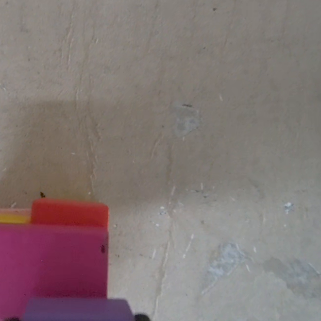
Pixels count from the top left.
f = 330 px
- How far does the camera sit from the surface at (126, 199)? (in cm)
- I'd estimate 17.1 cm.
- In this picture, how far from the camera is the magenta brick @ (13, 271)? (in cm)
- I'd estimate 10.0 cm.
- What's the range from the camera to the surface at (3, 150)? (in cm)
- Close to 15.6 cm.
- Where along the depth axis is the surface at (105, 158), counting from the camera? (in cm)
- Depth: 17.0 cm.
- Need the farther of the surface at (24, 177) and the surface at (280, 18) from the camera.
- It's the surface at (280, 18).
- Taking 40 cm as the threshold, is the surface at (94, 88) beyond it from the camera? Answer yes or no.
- no
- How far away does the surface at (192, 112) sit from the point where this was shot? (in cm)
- Roughly 18.4 cm from the viewpoint.
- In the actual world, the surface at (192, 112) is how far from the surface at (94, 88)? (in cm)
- Best guess: 5.3 cm.
